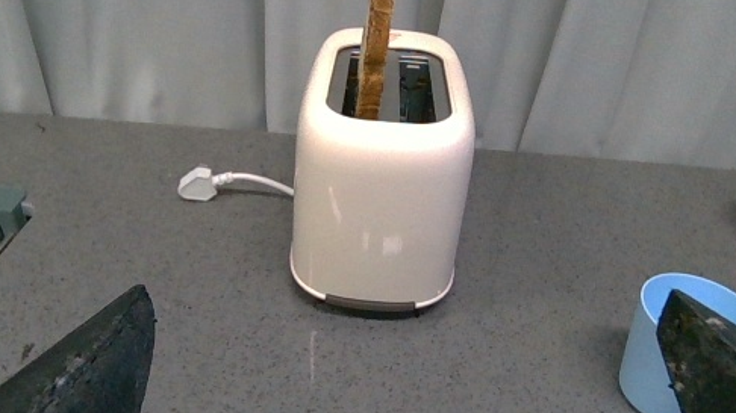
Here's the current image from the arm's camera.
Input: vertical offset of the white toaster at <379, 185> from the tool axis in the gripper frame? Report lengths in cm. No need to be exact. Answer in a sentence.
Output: The gripper should go 13 cm down.
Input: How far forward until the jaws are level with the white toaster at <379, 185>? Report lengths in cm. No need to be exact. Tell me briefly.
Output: Approximately 28 cm.
